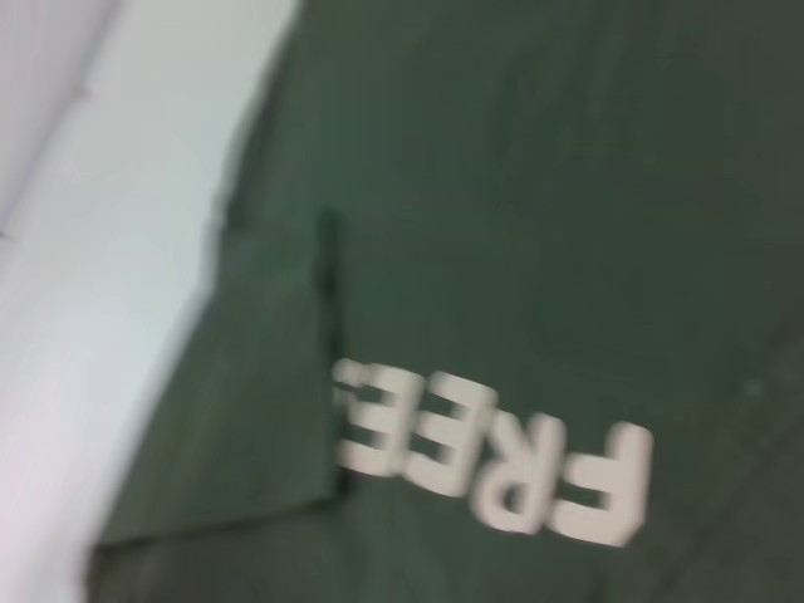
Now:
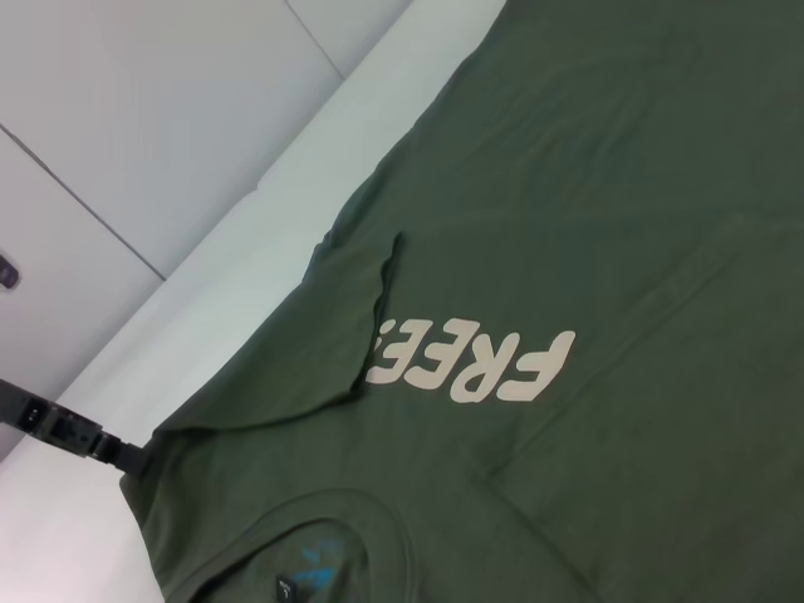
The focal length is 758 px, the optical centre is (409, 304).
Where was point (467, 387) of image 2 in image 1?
[507, 504]
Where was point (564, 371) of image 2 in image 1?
[650, 498]
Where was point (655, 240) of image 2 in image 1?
[737, 276]
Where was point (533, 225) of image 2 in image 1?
[529, 221]
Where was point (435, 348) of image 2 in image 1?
[438, 425]
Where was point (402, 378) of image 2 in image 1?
[403, 472]
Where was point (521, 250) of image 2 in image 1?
[523, 265]
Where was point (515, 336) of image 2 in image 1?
[557, 423]
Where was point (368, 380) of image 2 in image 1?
[347, 464]
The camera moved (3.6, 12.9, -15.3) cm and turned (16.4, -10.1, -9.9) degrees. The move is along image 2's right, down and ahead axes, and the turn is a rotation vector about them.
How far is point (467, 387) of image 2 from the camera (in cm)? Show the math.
Match in image 1: (507, 504)
Lens distortion: small
With the camera's turn undone = (507, 504) rotated by (-16.4, 10.1, 9.9) degrees = (607, 806)
Shift in y = 806 - 387 = 419 px
Pixels from centre = 806 - 304 = 502 px
Depth = (focal length * move down - pixels from centre * move ahead) / shift = (758 * 12.9 - 502 * (-15.3)) / 419 = (9778.2 - (-7680.6)) / 419 = 17458.8 / 419 = 41.7 cm
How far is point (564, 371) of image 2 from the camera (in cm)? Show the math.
Match in image 1: (650, 498)
Lens distortion: small
With the camera's turn undone = (650, 498) rotated by (-16.4, 10.1, 9.9) degrees = (788, 846)
Shift in y = 846 - 371 = 475 px
Pixels from centre = 846 - 304 = 542 px
Depth = (focal length * move down - pixels from centre * move ahead) / shift = (758 * 12.9 - 542 * (-15.3)) / 475 = (9778.2 - (-8292.6)) / 475 = 18070.8 / 475 = 38.0 cm
